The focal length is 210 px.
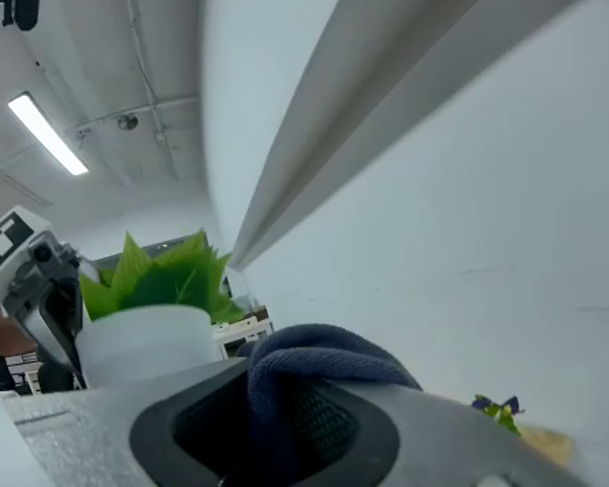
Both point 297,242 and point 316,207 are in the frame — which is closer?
point 316,207

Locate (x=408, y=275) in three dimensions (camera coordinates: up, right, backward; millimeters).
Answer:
(-70, 239, -455)

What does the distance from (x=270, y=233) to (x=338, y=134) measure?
0.786 meters

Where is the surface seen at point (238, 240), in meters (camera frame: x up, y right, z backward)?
(0.028, -0.472, -1.445)

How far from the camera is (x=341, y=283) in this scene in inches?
27.71

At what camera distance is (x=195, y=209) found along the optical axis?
2822 mm

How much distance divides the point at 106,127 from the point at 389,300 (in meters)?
2.894

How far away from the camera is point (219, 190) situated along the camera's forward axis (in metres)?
1.619

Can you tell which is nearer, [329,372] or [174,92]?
[329,372]

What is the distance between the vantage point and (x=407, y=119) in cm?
36.1

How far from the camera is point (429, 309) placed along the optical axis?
0.418 m

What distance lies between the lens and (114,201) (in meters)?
2.337

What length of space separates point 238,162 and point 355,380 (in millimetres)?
955

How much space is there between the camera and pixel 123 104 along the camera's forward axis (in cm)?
141.2

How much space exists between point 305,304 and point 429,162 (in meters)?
0.836

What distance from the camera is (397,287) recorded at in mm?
490

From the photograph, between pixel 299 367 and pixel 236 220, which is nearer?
pixel 299 367

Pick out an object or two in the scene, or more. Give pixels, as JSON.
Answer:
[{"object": "cloth", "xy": [312, 359]}, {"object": "pot", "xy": [145, 338]}]
